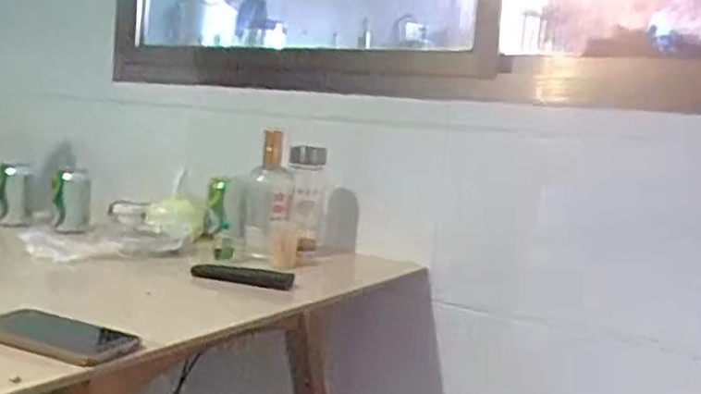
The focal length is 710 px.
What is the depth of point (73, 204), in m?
1.21
